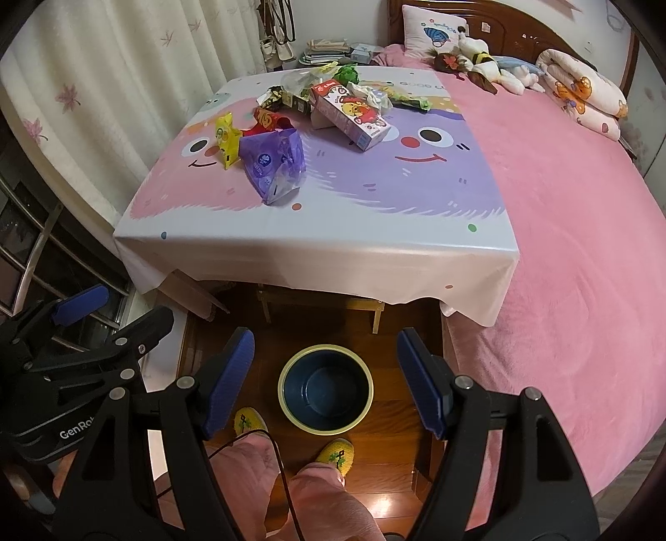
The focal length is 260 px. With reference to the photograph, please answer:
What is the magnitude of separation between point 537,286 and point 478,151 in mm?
275

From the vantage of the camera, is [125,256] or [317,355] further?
[317,355]

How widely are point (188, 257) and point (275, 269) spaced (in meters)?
0.147

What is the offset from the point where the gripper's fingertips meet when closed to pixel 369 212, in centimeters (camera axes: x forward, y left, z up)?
(18.6, -5.1, 9.7)

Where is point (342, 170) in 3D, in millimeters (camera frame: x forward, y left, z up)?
(358, -22, 132)

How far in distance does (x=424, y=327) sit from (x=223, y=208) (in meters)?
0.784

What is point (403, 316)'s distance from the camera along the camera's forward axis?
2.917 feet

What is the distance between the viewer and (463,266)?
0.975 ft

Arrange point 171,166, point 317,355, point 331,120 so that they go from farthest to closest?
1. point 317,355
2. point 171,166
3. point 331,120

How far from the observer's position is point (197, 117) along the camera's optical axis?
543mm

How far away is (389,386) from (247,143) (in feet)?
2.633

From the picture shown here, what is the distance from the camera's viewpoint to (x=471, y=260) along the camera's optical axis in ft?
0.939

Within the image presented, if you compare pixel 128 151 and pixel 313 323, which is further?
pixel 313 323

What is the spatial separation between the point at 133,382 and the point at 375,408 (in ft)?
2.721

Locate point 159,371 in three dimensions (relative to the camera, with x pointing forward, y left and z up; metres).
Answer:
(0.685, 0.577, -0.381)

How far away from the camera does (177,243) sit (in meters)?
0.336

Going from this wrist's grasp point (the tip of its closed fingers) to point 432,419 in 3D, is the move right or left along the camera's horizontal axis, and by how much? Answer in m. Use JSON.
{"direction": "right", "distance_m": 0.035}

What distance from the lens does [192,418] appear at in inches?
2.43

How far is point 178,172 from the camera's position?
1.358 feet

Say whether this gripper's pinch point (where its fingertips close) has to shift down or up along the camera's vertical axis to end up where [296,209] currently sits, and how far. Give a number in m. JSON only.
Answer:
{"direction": "up", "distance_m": 0.103}

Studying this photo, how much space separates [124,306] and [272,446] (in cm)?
59.9

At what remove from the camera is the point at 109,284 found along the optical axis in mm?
548

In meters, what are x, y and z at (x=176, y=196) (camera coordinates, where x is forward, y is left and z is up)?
(0.377, 0.258, 0.111)

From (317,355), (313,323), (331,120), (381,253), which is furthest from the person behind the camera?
(313,323)

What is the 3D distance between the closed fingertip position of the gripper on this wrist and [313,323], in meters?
0.800

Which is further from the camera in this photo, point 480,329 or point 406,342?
point 480,329

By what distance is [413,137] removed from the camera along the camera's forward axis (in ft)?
1.283
